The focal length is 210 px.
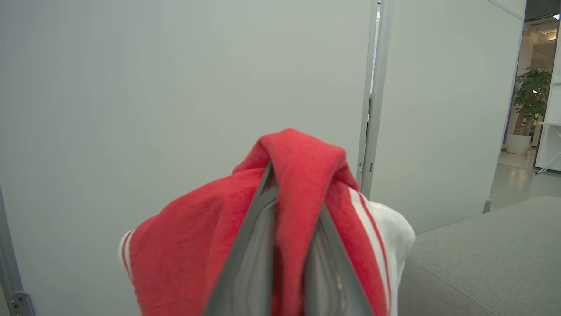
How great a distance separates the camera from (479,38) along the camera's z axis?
860mm

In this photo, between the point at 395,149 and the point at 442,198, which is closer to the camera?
the point at 395,149

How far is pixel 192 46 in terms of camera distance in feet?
1.634

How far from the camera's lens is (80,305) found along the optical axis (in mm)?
564

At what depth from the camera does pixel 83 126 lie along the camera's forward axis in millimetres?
471

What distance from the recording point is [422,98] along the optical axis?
0.824 meters

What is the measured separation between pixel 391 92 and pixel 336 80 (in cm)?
25.5

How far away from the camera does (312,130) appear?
2.213 ft

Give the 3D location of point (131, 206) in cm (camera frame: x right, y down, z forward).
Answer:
(-40.1, 10.7, 55.8)

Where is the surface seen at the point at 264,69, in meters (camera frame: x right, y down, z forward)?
(-0.046, -0.260, 0.569)

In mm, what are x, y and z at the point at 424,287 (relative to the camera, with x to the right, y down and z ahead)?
(337, 286, 485)

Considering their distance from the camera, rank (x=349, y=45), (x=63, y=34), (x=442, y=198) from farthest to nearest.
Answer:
(x=442, y=198) > (x=349, y=45) > (x=63, y=34)

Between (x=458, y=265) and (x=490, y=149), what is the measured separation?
94.7 cm

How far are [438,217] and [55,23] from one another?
1.502 metres

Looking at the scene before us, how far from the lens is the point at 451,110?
2.952 feet

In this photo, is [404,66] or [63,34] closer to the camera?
[63,34]

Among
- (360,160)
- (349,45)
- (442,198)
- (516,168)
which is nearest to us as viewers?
(349,45)

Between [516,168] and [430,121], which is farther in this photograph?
[516,168]

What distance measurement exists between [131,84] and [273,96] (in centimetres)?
34.5

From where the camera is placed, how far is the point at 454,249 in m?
0.546

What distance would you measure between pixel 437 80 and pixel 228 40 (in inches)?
32.19

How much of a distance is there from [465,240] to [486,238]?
2.66 inches

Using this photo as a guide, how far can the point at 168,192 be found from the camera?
1.905 feet
